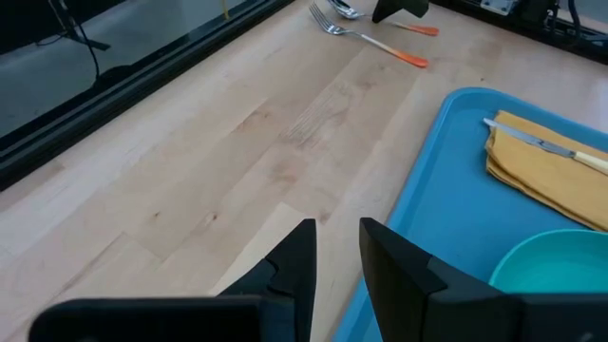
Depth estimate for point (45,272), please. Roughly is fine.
24 centimetres
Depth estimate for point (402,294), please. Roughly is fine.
7 centimetres
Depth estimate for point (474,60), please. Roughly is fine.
49 centimetres
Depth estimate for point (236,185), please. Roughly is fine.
30 centimetres
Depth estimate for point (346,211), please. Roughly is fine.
30 centimetres
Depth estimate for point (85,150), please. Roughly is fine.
31 centimetres
